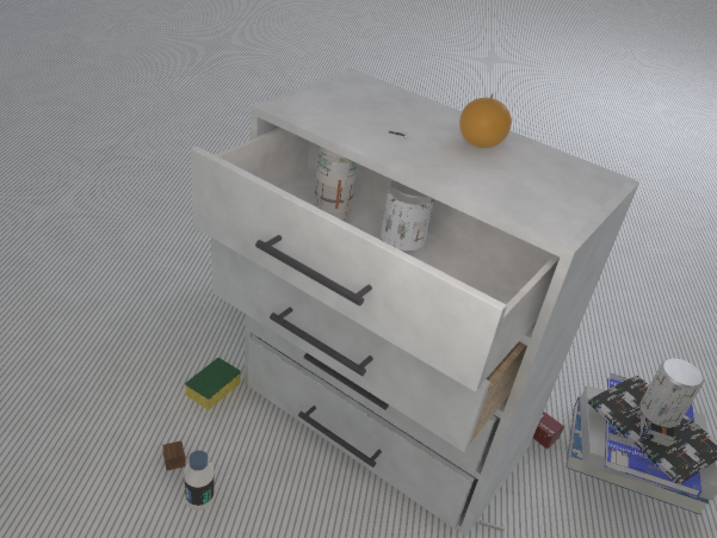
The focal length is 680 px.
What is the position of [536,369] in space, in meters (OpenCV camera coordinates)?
(0.251, 0.141, 0.965)

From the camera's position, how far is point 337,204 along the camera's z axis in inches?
40.71

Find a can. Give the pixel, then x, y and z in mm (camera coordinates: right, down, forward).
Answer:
(671, 393), at (545, 216, 1192)

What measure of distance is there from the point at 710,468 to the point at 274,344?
826 mm

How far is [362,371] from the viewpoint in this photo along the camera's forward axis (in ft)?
3.02

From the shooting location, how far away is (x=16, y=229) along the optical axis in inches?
66.76

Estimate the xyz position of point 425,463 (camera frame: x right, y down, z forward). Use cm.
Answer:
(11.0, 32.0, 112.5)

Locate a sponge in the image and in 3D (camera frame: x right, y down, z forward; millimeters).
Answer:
(212, 383), at (-281, 221, 1321)

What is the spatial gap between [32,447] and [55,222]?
718mm

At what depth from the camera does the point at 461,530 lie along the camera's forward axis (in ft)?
3.82

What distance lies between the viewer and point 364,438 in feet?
3.93

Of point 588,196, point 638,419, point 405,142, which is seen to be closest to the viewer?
point 588,196

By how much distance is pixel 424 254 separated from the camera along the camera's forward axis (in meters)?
1.02

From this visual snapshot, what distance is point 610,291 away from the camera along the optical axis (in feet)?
5.86

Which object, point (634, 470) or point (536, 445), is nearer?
point (634, 470)

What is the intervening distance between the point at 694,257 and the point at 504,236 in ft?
4.08

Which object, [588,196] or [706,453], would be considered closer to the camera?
[588,196]

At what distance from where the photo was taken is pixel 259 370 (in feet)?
4.28

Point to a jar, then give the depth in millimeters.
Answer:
(406, 217), 977 millimeters

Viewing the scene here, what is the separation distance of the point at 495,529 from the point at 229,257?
2.134 feet
